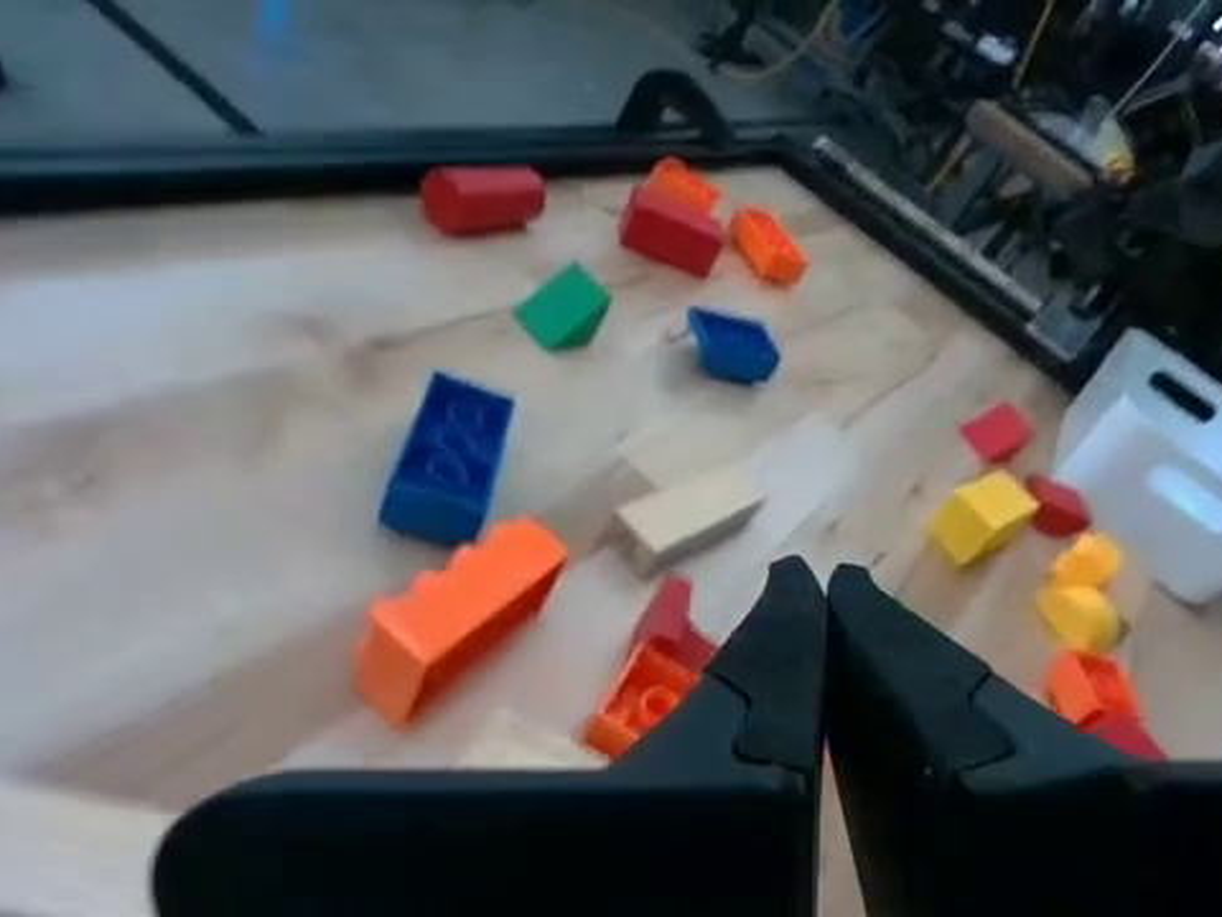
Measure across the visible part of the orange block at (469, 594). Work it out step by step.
Real size: about 7.0 cm
Edge pixels: (359, 691), (545, 528)
Size in the image = sqrt((545 - 359)^2 + (691 - 528)^2) = 247 px
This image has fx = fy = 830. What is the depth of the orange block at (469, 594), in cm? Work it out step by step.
Depth = focal length * real size / size in the image = 830 * 7.0 / 247 = 23.5 cm
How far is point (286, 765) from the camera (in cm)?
20.6
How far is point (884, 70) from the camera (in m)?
4.42
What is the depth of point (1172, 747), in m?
0.40
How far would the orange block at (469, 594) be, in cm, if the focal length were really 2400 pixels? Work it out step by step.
Depth = focal length * real size / size in the image = 2400 * 7.0 / 247 = 68.0 cm
